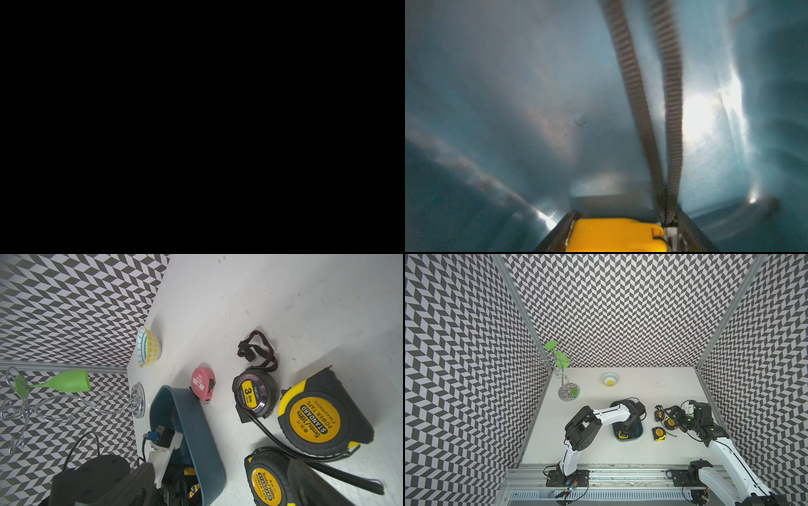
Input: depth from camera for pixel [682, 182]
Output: 80 mm.
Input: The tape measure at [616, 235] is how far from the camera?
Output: 77 mm from the camera.
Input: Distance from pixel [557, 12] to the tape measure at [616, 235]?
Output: Close to 96 mm.
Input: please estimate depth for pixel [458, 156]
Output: Close to 76 mm.
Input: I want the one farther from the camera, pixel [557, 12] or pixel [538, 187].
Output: The more distant is pixel [538, 187].
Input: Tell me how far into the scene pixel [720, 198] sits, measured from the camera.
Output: Roughly 83 mm from the viewpoint.
